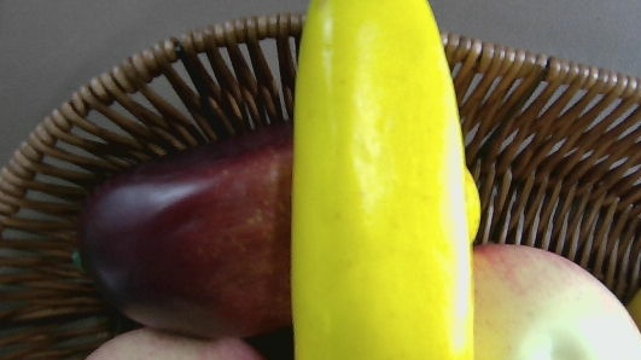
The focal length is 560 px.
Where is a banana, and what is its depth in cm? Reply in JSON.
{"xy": [383, 282], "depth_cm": 11.4}
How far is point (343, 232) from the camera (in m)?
0.116
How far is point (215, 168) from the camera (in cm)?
15.2
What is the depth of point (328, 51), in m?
0.126
